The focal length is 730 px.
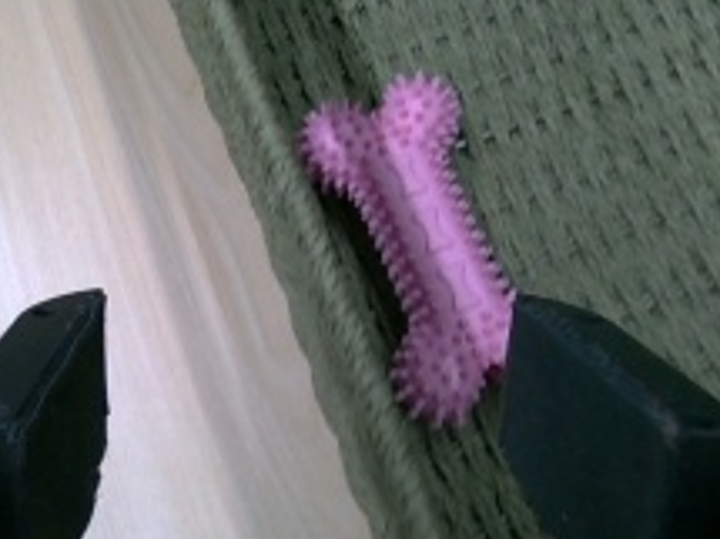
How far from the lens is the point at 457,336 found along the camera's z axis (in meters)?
0.23

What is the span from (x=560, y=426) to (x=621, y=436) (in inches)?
0.47

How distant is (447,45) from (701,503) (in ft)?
0.82

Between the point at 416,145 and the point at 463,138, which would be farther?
the point at 463,138

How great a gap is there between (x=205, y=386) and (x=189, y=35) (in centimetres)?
13.8

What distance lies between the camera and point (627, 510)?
7.8 cm

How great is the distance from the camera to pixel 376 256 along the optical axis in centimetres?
26.9

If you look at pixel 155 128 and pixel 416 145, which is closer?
pixel 416 145

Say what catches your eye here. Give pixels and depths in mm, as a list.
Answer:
- pink spiky bone toy (413, 246): 243 mm

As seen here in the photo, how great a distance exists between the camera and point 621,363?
84 mm

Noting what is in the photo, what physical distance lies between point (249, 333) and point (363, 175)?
0.07 metres

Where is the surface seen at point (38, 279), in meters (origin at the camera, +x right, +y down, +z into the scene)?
(-0.126, 0.004, 0.269)

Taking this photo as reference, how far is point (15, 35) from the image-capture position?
0.985 ft

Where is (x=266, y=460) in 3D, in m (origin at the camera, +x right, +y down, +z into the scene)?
(-0.033, 0.067, 0.253)

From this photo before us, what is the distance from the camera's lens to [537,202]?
28.0cm

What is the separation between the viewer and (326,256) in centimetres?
20.0

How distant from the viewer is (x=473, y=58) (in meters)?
0.30

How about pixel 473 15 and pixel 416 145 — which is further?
pixel 473 15
